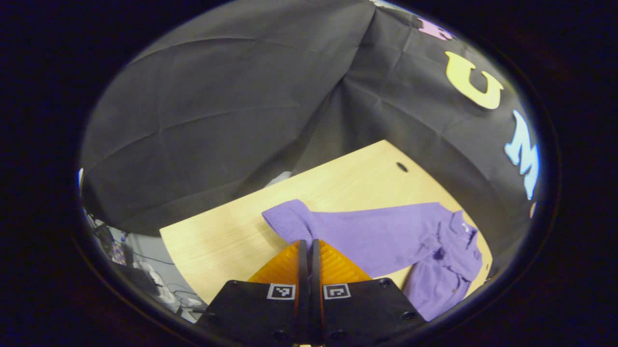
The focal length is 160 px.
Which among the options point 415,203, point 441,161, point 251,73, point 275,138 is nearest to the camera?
point 415,203

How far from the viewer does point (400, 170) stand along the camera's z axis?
456mm

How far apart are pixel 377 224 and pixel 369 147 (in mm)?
365

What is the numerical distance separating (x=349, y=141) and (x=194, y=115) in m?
0.806

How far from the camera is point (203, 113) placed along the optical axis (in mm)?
431

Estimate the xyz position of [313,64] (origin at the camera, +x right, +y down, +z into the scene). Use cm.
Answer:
(2.1, -59.5, 54.4)

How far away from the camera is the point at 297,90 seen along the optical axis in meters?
0.623

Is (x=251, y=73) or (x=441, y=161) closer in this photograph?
(x=251, y=73)

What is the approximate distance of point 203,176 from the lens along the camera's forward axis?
2.021ft

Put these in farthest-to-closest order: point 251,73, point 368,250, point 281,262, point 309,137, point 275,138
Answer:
point 309,137, point 275,138, point 251,73, point 368,250, point 281,262

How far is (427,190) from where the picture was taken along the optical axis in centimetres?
41.6

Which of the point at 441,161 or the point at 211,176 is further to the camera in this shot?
the point at 211,176

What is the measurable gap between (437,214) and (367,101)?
688 millimetres

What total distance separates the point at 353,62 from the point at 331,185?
2.767 feet

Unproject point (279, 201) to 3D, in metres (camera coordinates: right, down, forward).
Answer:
(-0.049, 0.048, 0.250)

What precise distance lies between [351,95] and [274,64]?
47.3cm

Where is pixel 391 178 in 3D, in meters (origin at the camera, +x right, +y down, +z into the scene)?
(0.236, 0.009, 0.395)

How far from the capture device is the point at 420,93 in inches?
18.52

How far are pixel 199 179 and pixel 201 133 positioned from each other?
0.864ft

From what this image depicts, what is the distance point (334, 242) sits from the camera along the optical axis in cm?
21.0

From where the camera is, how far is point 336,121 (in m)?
0.878

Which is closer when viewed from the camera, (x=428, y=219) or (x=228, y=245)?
(x=228, y=245)

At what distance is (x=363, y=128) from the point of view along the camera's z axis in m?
0.771
